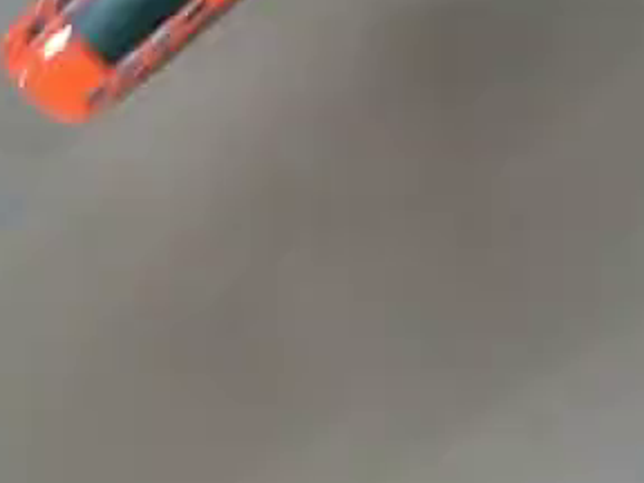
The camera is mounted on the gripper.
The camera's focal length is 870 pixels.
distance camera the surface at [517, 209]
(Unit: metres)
approx. 0.467 metres
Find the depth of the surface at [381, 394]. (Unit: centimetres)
approx. 51.1 centimetres
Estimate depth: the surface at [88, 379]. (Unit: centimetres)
approx. 49.2 centimetres
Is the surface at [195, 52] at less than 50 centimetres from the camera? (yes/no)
yes
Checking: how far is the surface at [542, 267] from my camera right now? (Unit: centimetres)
approx. 48.3 centimetres
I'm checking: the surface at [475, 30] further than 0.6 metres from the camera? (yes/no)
no
